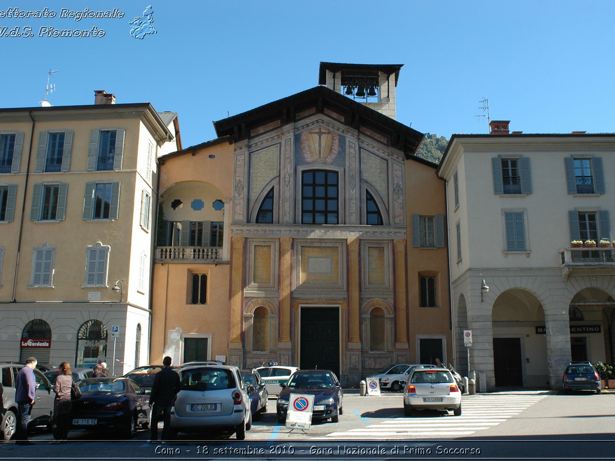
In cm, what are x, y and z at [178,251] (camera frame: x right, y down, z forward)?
(-688, 115, 3254)

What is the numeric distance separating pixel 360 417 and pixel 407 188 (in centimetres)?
1821

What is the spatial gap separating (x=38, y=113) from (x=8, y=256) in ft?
23.8

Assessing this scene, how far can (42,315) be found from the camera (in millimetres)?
28197

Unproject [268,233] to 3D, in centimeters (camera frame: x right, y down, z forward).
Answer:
(-212, 17, 3264)

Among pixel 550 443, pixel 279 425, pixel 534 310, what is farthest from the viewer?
pixel 534 310

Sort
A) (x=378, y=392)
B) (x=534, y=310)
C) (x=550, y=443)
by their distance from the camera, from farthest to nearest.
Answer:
(x=534, y=310) → (x=378, y=392) → (x=550, y=443)

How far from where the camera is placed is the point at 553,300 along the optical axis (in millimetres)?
28014

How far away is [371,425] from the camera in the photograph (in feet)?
52.3

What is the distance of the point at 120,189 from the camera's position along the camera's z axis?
2947 centimetres

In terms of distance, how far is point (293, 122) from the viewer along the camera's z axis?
34.3 meters

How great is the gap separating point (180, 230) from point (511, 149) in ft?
58.7

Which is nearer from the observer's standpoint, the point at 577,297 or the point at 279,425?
the point at 279,425

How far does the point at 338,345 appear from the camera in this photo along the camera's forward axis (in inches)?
1261

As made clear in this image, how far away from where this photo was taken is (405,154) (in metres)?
34.6

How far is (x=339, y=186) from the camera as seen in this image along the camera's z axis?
33692 mm

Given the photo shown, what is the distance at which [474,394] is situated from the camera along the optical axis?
2594cm

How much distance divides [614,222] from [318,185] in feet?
49.8

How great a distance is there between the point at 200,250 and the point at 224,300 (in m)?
3.05

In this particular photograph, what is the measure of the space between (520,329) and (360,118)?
14.6 metres

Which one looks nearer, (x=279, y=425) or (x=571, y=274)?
(x=279, y=425)

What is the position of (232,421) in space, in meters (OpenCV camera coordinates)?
(-1.55, 3.97, 12.62)

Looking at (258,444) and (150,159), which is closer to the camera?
(258,444)
